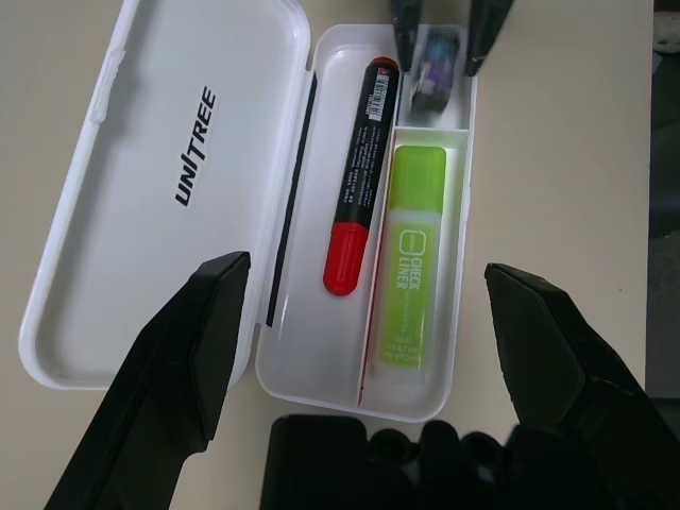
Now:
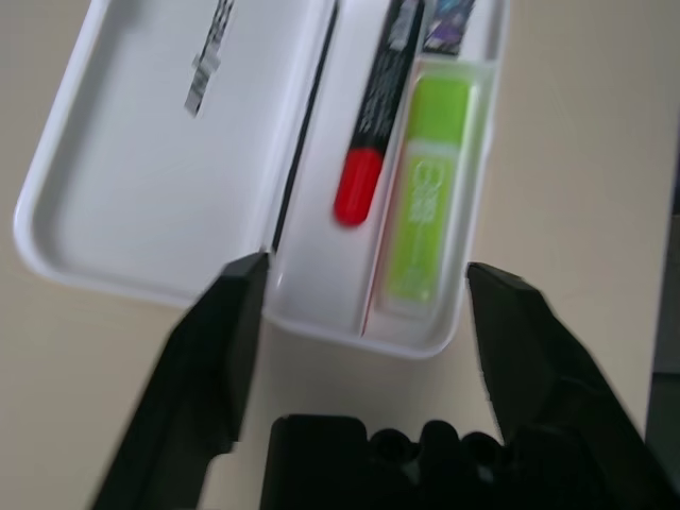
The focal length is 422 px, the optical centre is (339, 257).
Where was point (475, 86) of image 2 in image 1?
[451, 149]
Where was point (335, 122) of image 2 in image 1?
[320, 193]
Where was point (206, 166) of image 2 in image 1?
[198, 253]
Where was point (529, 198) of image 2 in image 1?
[511, 257]
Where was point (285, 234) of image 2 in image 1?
[278, 306]
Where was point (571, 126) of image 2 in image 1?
[546, 185]
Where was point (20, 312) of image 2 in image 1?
[27, 396]
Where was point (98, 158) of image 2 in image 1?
[94, 266]
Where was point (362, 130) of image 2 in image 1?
[346, 201]
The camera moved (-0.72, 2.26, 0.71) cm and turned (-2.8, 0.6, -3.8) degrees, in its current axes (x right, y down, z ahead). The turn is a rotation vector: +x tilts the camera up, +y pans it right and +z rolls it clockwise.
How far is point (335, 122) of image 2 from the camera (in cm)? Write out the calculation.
Same point in image 1: (320, 193)
Lens distortion: small
Corrected for the turn = (320, 193) rotated by (2.8, -0.6, 3.8) degrees = (320, 170)
Disparity in y = 170 - 122 = 48 px
Pixels from centre = 170 - 257 = -87 px
Depth = (focal length * move down - pixels from centre * move ahead) / disparity = (422 * 2.26 - (-87) * 0.71) / 48 = (953.72 - (-61.77)) / 48 = 1015.49 / 48 = 21.2 cm
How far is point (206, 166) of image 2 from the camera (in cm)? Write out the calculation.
Same point in image 1: (198, 253)
Lens distortion: small
Corrected for the turn = (198, 253) rotated by (2.8, -0.6, 3.8) degrees = (194, 223)
Disparity in y = 223 - 166 = 57 px
Pixels from centre = 223 - 257 = -34 px
Depth = (focal length * move down - pixels from centre * move ahead) / disparity = (422 * 2.26 - (-34) * 0.71) / 57 = (953.72 - (-24.14)) / 57 = 977.86 / 57 = 17.2 cm
